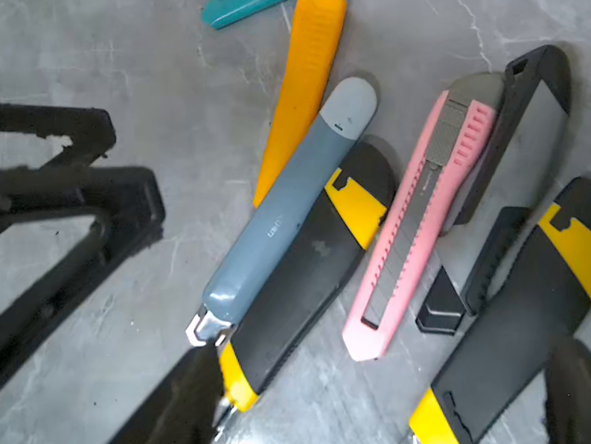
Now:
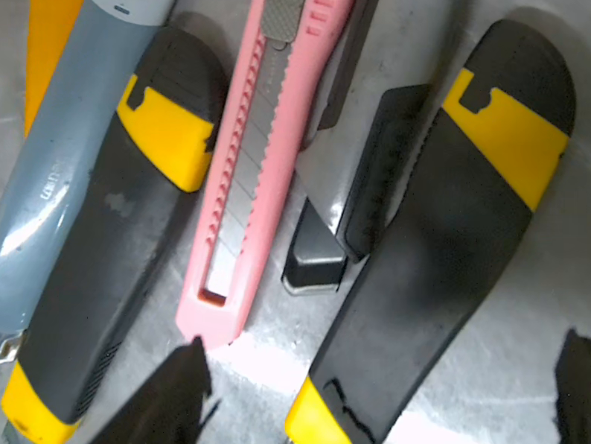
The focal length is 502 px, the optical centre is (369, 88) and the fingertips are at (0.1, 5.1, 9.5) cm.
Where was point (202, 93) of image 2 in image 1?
[383, 187]
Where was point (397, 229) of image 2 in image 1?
[501, 299]
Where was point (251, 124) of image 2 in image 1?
[410, 213]
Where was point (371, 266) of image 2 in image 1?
[480, 320]
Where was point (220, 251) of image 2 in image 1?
[378, 293]
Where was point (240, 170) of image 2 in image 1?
[399, 242]
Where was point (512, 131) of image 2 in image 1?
[583, 247]
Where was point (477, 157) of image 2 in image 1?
[559, 260]
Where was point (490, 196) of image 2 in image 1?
[565, 286]
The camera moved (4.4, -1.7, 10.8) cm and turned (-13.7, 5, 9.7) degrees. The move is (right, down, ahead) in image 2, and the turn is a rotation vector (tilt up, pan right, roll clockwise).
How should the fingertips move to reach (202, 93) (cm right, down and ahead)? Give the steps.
Match in image 1: (383, 187)
Lens distortion: small
Without the rotation = (383, 187) rotated by (13.7, -5, -9.7) degrees = (345, 66)
Parallax in x = 345 - 202 = 143 px
Pixels from centre = 345 - 369 = -24 px
Depth = (focal length * move right - pixels from centre * move ahead) / parallax = (502 * 4.4 - (-24) * 10.8) / 143 = (2208.8 - (-259.2)) / 143 = 2468 / 143 = 17.3 cm
Right of the camera = (x - centre x) * depth / focal length = (202 - 369) * 17.3 / 502 = -5.8 cm
Down from the camera = (y - centre y) * depth / focal length = (93 - 88) * 17.3 / 502 = 0.2 cm
Offset = (right, down, depth) - fingertips = (-5.8, 0.2, 17.3) - (0.1, 5.1, 9.5) = (-5.9, -4.9, 7.8) cm
Between the fingers? no
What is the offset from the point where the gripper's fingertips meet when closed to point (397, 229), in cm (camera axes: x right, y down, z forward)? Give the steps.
Match in image 1: (501, 299)
Lens distortion: small, but non-square pixels can throw off triangulation
Depth ~ 15.7 cm
Right of the camera ~ 0.9 cm
Down from the camera ~ 4.1 cm
Offset = (right, down, depth) - fingertips = (0.9, 4.1, 15.7) - (0.1, 5.1, 9.5) = (0.8, -1.0, 6.2) cm
Between the fingers? no
